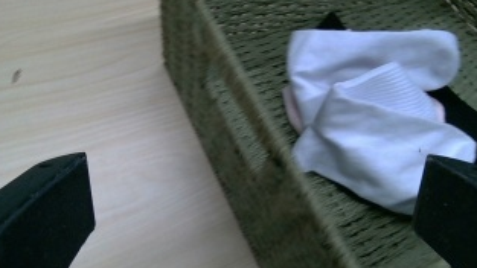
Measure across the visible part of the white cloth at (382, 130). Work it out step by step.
True size ≈ 14.0 cm
Endpoints: (382, 32), (382, 206)
Size in the image = 206 - 32 = 174 px
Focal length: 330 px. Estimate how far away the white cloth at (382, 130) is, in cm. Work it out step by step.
Distance from the camera = focal length · true size / size in the image = 330 · 14.0 / 174 = 26.6 cm
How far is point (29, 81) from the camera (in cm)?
29.4
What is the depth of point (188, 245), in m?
0.25
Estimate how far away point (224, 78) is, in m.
0.20
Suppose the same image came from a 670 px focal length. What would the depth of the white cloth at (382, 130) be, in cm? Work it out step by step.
Distance from the camera = focal length · true size / size in the image = 670 · 14.0 / 174 = 53.9 cm
